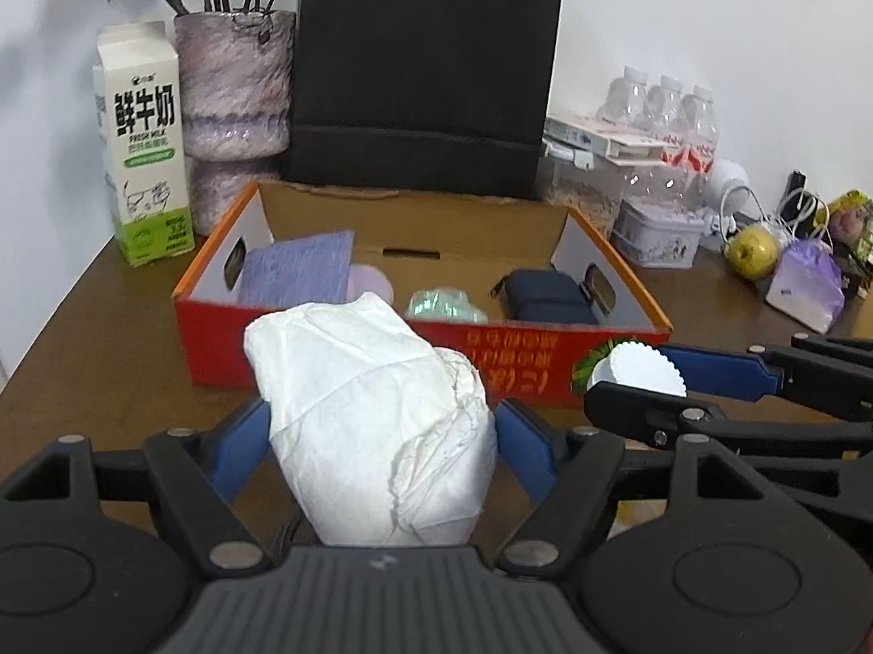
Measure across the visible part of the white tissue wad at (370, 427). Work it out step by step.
True size ≈ 6.5 cm
Opposite edges: (275, 454), (484, 396)
Size in pixels = √((484 - 275)² + (454 - 396)²) = 217 px
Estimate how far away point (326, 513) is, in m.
0.13
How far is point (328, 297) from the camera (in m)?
0.34
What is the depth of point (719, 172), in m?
0.58
